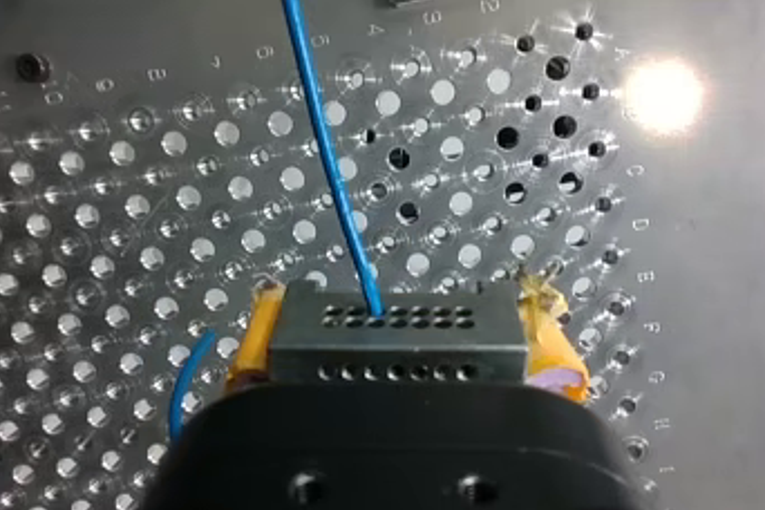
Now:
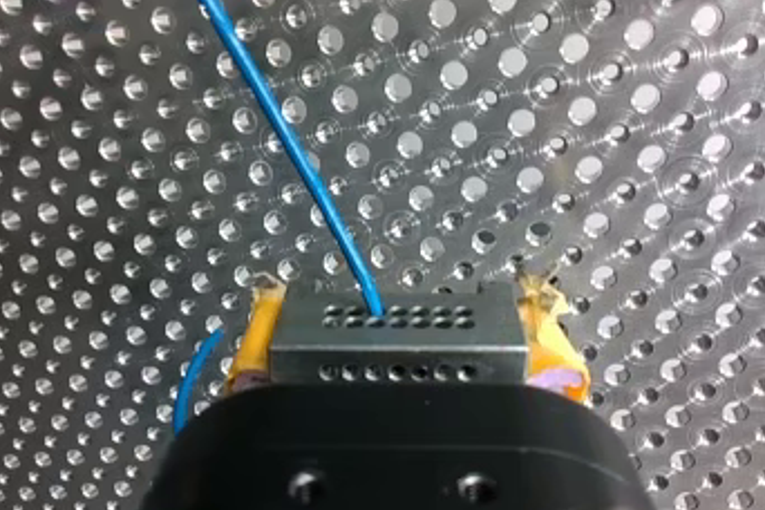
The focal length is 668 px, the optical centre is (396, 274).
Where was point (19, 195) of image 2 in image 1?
out of view
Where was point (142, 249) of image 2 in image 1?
out of view
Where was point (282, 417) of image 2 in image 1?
on the gripper
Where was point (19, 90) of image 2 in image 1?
out of view
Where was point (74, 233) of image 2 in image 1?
out of view
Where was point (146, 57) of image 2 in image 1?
out of view
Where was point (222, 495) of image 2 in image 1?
on the gripper
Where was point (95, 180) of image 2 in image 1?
out of view
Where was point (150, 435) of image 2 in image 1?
out of view
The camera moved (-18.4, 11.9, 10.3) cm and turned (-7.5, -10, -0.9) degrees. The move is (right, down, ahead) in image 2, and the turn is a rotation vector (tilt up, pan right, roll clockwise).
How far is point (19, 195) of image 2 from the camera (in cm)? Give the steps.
In image 1: out of view, so can't triangulate
Depth by eye ≈ 29.0 cm
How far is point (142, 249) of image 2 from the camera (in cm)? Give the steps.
In image 1: out of view, so can't triangulate
Depth by eye ≈ 28.5 cm
